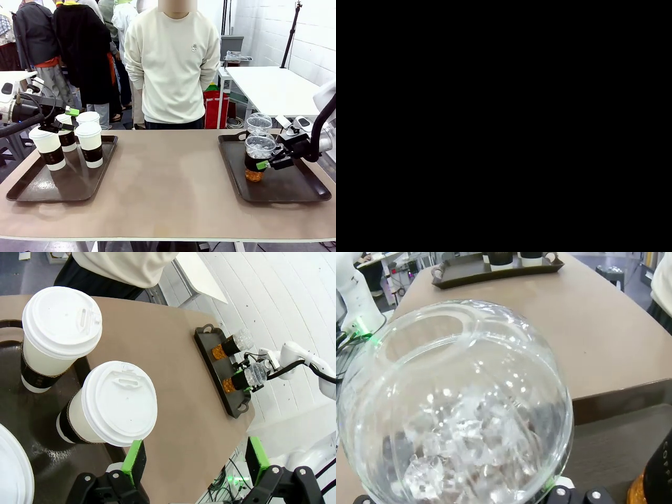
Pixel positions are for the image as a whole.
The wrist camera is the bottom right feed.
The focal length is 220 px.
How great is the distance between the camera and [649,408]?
23.8 cm

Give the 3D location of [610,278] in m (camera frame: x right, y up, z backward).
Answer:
(1.079, 1.031, -1.965)

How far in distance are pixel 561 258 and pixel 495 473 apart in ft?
2.690

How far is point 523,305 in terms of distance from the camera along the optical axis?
1.486ft

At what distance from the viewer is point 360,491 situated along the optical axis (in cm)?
20.0

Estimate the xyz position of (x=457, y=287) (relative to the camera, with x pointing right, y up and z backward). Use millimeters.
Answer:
(-129, 254, -587)

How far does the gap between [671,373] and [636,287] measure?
3.051 meters

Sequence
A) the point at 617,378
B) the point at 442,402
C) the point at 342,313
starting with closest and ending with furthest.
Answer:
the point at 442,402 → the point at 617,378 → the point at 342,313

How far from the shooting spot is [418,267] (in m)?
2.103

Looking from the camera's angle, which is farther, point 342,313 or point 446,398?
point 342,313

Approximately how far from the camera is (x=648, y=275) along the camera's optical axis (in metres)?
2.522

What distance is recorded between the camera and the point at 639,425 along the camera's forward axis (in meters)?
0.225

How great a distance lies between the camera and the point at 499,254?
0.548m

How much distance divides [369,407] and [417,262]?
249.6cm

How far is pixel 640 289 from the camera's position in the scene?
8.367ft

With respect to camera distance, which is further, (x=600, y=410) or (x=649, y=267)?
(x=649, y=267)

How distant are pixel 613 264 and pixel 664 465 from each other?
4.342 metres

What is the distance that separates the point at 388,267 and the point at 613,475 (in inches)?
99.97

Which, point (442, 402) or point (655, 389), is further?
point (655, 389)

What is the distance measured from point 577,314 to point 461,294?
11.59 inches

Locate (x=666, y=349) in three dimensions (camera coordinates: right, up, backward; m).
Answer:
(0.284, 0.054, -0.319)

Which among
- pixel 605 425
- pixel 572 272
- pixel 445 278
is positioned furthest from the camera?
pixel 445 278

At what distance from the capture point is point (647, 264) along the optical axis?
2.420 metres
